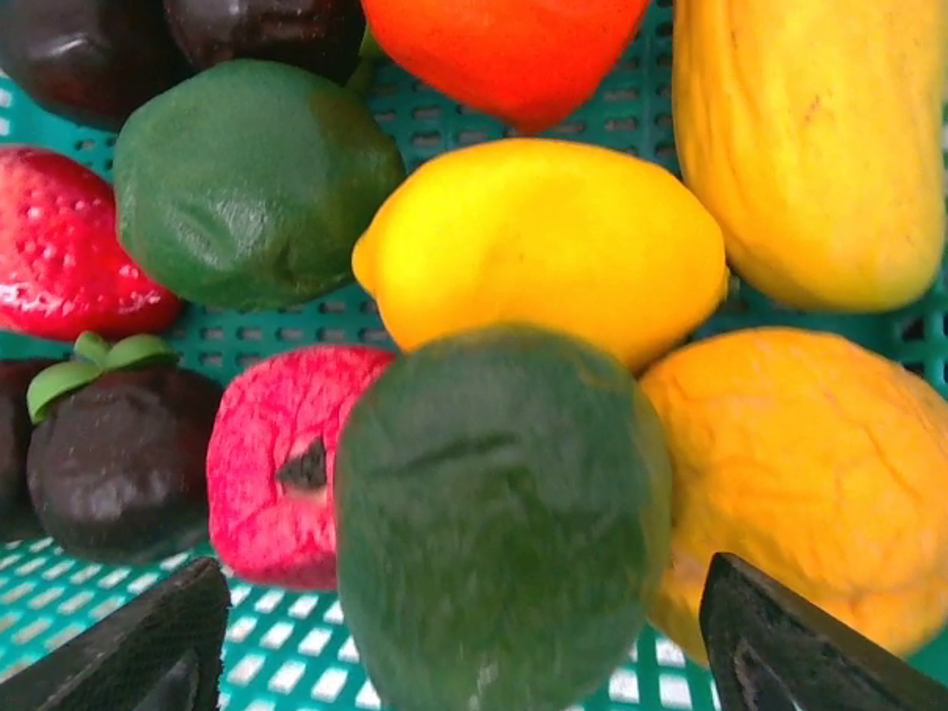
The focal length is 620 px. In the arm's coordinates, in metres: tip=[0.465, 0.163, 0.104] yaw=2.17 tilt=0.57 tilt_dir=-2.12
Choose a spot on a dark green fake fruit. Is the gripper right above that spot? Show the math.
Dark green fake fruit: at (503, 474)
Spot straight below the gripper: (464, 589)
Gap right in the image ≈ 0.008 m
Gap up in the image ≈ 0.019 m
Image right, in the arm's axes = (cos(yaw), sin(yaw)) = (cos(2.17), sin(2.17)) = (-0.564, 0.826)
Image up, in the arm's axes = (-sin(yaw), cos(yaw)) = (-0.826, -0.564)
Move = gap right × image right + gap up × image up = 0.008 × (-0.564, 0.826) + 0.019 × (-0.826, -0.564) = (-0.020, -0.004) m
Target = tip + move = (0.465, 0.163) + (-0.020, -0.004) = (0.445, 0.159) m
Distance to move = √((-0.020)² + (-0.004)²) = 0.02040 m
Lined up (within 0.02 m)? 0.02040 ≥ 0.02, so no
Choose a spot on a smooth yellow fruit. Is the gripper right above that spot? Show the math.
Smooth yellow fruit: at (568, 237)
Spot straight below the gripper: (464, 589)
Gap right in the image ≈ 0.015 m
Gap up in the image ≈ 0.063 m
Image right, in the arm's axes = (cos(yaw), sin(yaw)) = (cos(2.17), sin(2.17)) = (-0.564, 0.826)
Image up, in the arm's axes = (-sin(yaw), cos(yaw)) = (-0.826, -0.564)
Move = gap right × image right + gap up × image up = 0.015 × (-0.564, 0.826) + 0.063 × (-0.826, -0.564) = (-0.060, -0.023) m
Target = tip + move = (0.465, 0.163) + (-0.060, -0.023) = (0.405, 0.140) m
Distance to move = √((-0.060)² + (-0.023)²) = 0.064 m
Lined up (within 0.02 m)? 0.064 ≥ 0.02, so no
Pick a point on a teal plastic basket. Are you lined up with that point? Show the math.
Teal plastic basket: at (18, 600)
Spot straight below the gripper: (464, 589)
Gap right in the image ≈ -0.138 m
Gap up in the image ≈ -0.025 m
Image right, in the arm's axes = (cos(yaw), sin(yaw)) = (cos(2.17), sin(2.17)) = (-0.564, 0.826)
Image up, in the arm's axes = (-sin(yaw), cos(yaw)) = (-0.826, -0.564)
Move = gap right × image right + gap up × image up = -0.138 × (-0.564, 0.826) + (-0.025) × (-0.826, -0.564) = (0.098, -0.100) m
Target = tip + move = (0.465, 0.163) + (0.098, -0.100) = (0.563, 0.063) m
Distance to move = √(0.098² + (-0.100)²) = 0.140 m
Lined up (within 0.02 m)? 0.140 ≥ 0.02, so no
